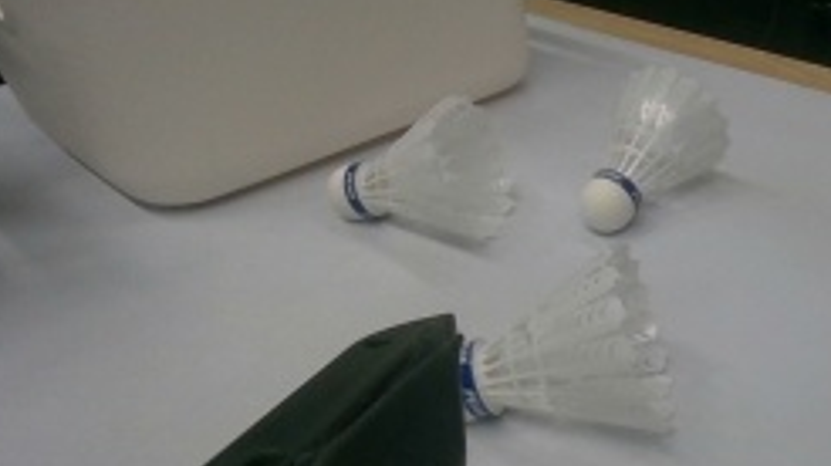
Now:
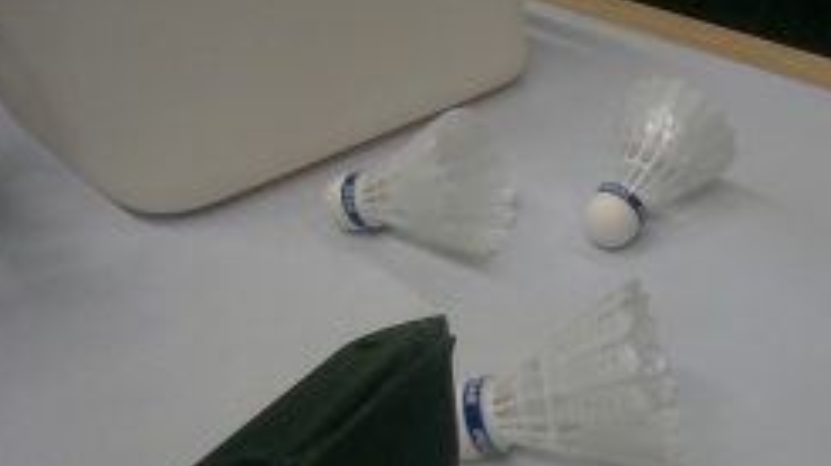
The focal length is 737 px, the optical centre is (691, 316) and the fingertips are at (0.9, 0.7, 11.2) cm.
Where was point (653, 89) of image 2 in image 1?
[647, 78]
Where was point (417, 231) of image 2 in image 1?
[417, 218]
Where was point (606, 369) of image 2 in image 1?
[593, 323]
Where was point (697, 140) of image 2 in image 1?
[690, 127]
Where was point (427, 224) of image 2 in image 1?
[426, 210]
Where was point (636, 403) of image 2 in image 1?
[623, 354]
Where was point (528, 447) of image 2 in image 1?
[520, 409]
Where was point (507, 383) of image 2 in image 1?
[497, 344]
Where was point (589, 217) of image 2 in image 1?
[585, 202]
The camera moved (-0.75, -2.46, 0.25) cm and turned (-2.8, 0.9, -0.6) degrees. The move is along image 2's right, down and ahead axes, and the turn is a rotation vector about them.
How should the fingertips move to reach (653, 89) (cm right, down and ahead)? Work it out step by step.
Match in image 1: (647, 78)
Lens distortion: small
Corrected for the turn = (647, 78) rotated by (2.8, -0.9, 0.6) degrees = (637, 37)
Shift in y = 37 - 89 = -52 px
Pixels from centre = 37 - 316 = -279 px
Depth = (focal length · move down - pixels from centre · move ahead) / shift = (737 · (-2.46) - (-279) · 0.25) / (-52) = (-1813.02 - (-69.75)) / (-52) = -1743.27 / (-52) = 33.5 cm
Right of the camera = (x - centre x) · depth / focal length = (653 - 691) · 33.5 / 737 = -1.7 cm
Down from the camera = (y - centre y) · depth / focal length = (89 - 316) · 33.5 / 737 = -10.3 cm
Offset = (right, down, depth) - fingertips = (-1.7, -10.3, 33.5) - (0.9, 0.7, 11.2) = (-2.6, -11.0, 22.3) cm
Between the fingers? no
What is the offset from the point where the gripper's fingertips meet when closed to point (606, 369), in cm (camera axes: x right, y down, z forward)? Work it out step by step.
Match in image 1: (593, 323)
Lens distortion: small
Corrected for the turn = (593, 323) rotated by (2.8, -0.9, 0.6) degrees = (581, 286)
Shift in y = 286 - 369 = -83 px
Pixels from centre = 286 - 316 = -30 px
Depth = (focal length · move down - pixels from centre · move ahead) / shift = (737 · (-2.46) - (-30) · 0.25) / (-83) = (-1813.02 - (-7.5)) / (-83) = -1805.52 / (-83) = 21.8 cm
Right of the camera = (x - centre x) · depth / focal length = (606 - 691) · 21.8 / 737 = -2.5 cm
Down from the camera = (y - centre y) · depth / focal length = (369 - 316) · 21.8 / 737 = 1.6 cm
Offset = (right, down, depth) - fingertips = (-2.5, 1.6, 21.8) - (0.9, 0.7, 11.2) = (-3.4, 0.9, 10.6) cm
Between the fingers? no
